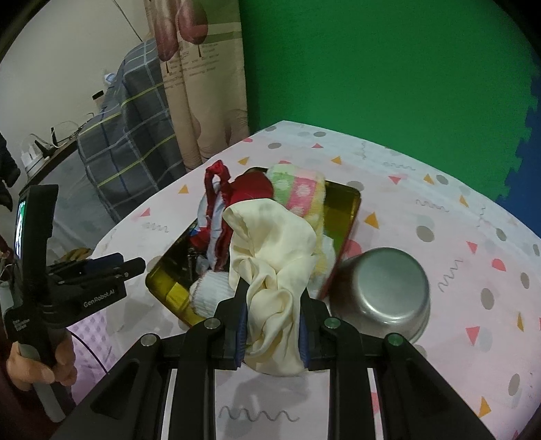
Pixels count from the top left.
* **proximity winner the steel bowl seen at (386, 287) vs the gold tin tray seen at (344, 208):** steel bowl
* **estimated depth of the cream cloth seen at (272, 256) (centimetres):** 12.1
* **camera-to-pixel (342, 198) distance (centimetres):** 27.6
